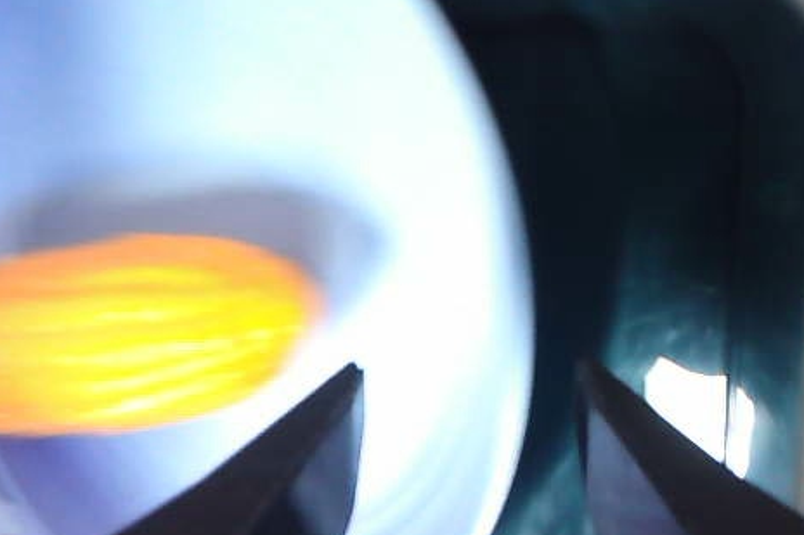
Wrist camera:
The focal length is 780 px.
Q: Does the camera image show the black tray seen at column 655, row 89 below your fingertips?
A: No.
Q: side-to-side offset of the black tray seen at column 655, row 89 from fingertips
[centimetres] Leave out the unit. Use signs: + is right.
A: 3.4
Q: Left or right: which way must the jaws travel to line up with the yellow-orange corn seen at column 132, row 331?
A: left
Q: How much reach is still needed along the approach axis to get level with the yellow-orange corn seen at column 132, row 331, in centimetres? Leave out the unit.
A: 4.2
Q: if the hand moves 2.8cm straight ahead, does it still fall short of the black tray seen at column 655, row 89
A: Yes.
